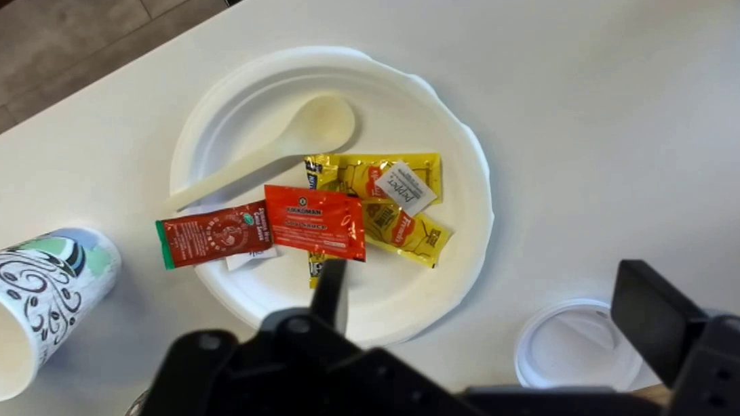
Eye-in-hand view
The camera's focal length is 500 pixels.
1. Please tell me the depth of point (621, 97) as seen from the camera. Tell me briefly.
The range from the camera to point (621, 97) is 31.9 cm.
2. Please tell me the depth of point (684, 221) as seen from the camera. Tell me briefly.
The range from the camera to point (684, 221) is 34.1 cm.
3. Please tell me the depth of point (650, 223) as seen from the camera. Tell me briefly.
The range from the camera to point (650, 223) is 34.4 cm.
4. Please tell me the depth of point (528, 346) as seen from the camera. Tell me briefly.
The range from the camera to point (528, 346) is 37.0 cm.
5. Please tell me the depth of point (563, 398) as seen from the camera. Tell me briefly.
The range from the camera to point (563, 398) is 9.2 cm.
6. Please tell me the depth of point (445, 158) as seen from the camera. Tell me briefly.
The range from the camera to point (445, 158) is 33.7 cm.
